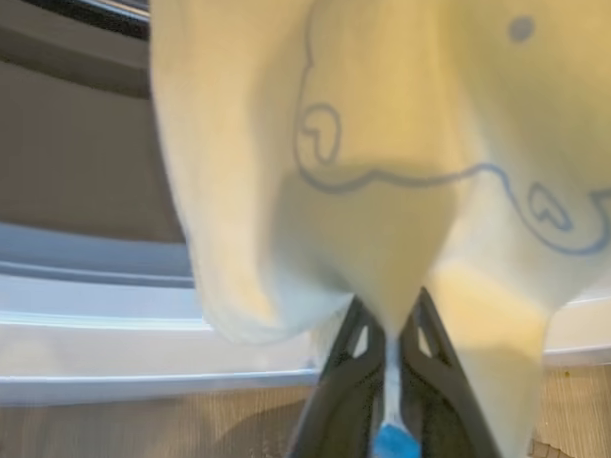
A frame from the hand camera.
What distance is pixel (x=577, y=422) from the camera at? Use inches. 16.0 in.
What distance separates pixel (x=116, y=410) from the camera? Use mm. The depth is 485 mm.
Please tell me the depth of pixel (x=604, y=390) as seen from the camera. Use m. Pixel (x=604, y=390) sits about 0.412 m away.
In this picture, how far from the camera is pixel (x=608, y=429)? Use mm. 401 mm or so.
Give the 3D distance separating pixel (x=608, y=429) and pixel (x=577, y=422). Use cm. Roughly 2.9 cm in a straight line.
